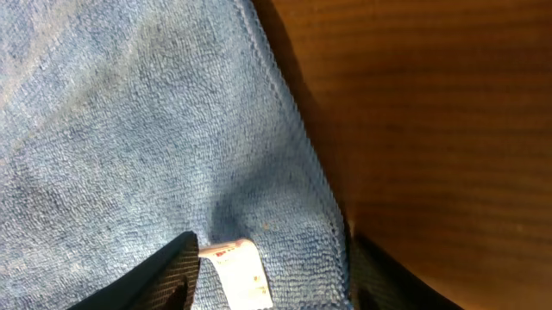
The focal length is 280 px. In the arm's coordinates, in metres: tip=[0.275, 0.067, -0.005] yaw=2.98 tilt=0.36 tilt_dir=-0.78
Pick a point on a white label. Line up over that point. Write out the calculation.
White label: at (241, 271)
Where the gripper would land: (276, 249)
Error right in the picture ≈ -0.013 m
Error up in the picture ≈ -0.011 m
Picture right, in the arm's axes = (cos(yaw), sin(yaw)) = (cos(2.98), sin(2.98)) = (-0.987, 0.161)
Picture up, in the arm's axes = (-sin(yaw), cos(yaw)) = (-0.161, -0.987)
Move = error right · picture right + error up · picture up = -0.013 · (-0.987, 0.161) + (-0.011) · (-0.161, -0.987) = (0.015, 0.009) m
Goal = tip + move = (0.275, 0.067) + (0.015, 0.009) = (0.290, 0.076) m
Distance to move = √(0.015² + 0.009²) = 0.017 m
Lined up already (within 0.02 m)? 0.017 < 0.02, so yes
